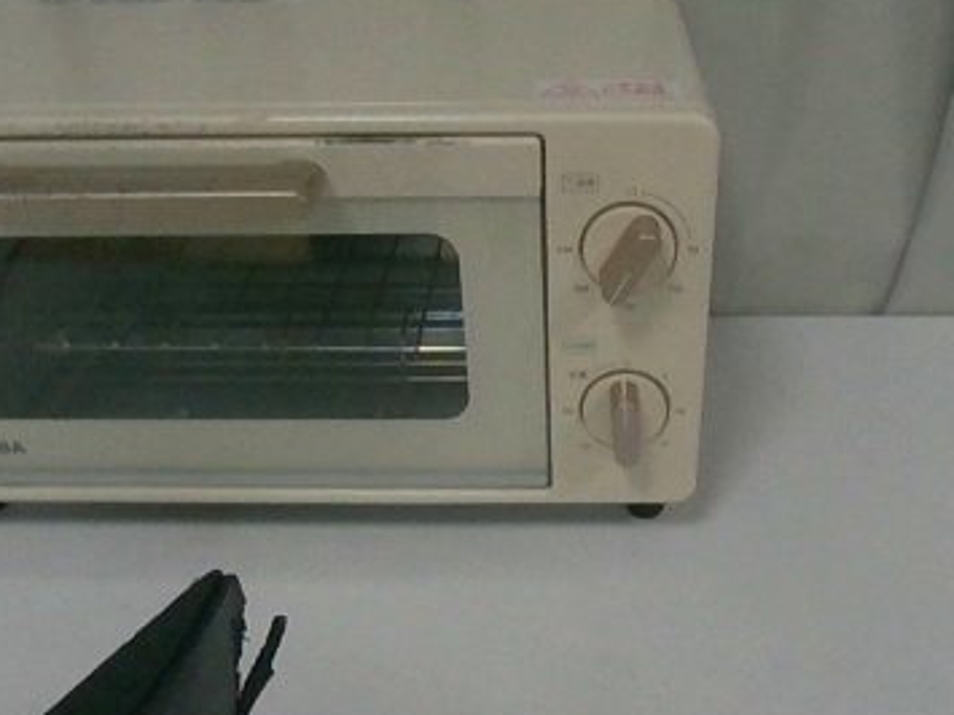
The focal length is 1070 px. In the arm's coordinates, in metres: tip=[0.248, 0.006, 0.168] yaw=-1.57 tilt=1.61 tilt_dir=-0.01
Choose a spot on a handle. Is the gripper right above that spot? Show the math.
Handle: at (95, 197)
Spot straight below the gripper: below the picture
Gap right in the picture ~ -0.165 m
Gap up in the picture ~ 0.271 m
Picture right, in the arm's axes = (cos(yaw), sin(yaw)) = (cos(-1.57), sin(-1.57)) = (0.001, -1.000)
Picture up, in the arm's axes = (-sin(yaw), cos(yaw)) = (1.000, 0.001)
Move = gap right * picture right + gap up * picture up = -0.165 * (0.001, -1.000) + 0.271 * (1.000, 0.001) = (0.271, 0.165) m
Goal = tip + move = (0.248, 0.006) + (0.271, 0.165) = (0.519, 0.171) m
Distance to move = sqrt(0.271**2 + 0.165**2) = 0.317 m
Lined up (within 0.02 m)? 0.317 >= 0.02, so no
